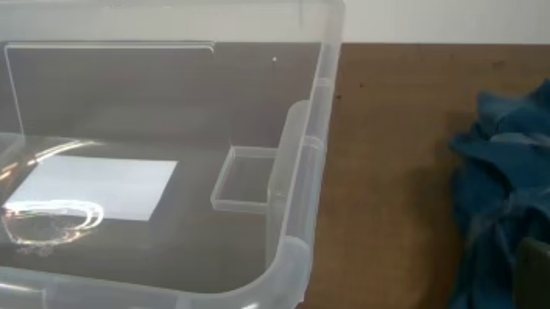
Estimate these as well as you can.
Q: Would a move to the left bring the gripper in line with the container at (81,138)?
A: Yes.
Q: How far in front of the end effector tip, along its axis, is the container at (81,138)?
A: About 34 centimeters.
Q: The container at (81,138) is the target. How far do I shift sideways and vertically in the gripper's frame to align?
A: Left by 14 centimeters, down by 16 centimeters.
